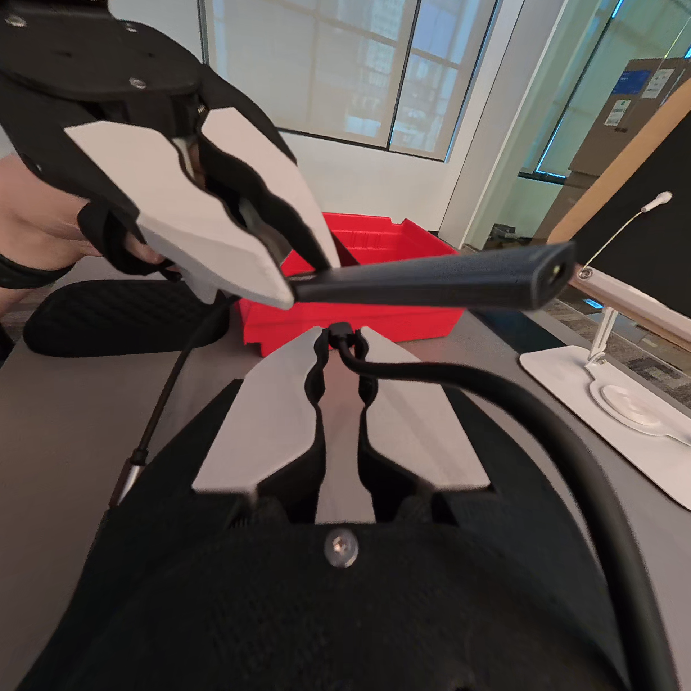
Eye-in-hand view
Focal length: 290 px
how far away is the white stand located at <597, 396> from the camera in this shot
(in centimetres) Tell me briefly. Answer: 36.4 centimetres, roughly.
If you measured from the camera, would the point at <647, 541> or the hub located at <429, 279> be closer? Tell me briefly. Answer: The hub located at <429, 279> is nearer the lens.
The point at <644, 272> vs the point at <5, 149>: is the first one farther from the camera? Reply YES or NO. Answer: NO
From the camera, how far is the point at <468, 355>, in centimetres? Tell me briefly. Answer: 39.8 centimetres, roughly.
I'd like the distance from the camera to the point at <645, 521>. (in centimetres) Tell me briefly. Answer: It's 25.3 centimetres away.
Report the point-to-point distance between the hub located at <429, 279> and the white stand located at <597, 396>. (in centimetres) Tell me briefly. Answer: Estimated: 43.1 centimetres.
